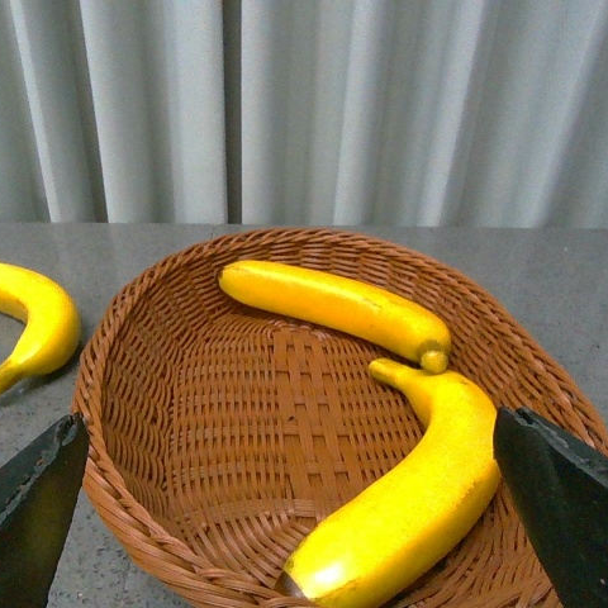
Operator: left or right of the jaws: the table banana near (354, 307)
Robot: Right.
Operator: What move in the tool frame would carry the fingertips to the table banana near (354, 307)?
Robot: Right: 8 cm, then down: 11 cm, then forward: 24 cm.
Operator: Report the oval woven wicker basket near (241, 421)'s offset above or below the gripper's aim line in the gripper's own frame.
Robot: Down: 15 cm.
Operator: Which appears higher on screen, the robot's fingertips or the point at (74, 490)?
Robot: The robot's fingertips.
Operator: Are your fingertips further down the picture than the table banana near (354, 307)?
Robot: Yes.
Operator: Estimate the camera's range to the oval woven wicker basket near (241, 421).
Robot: 31 cm.
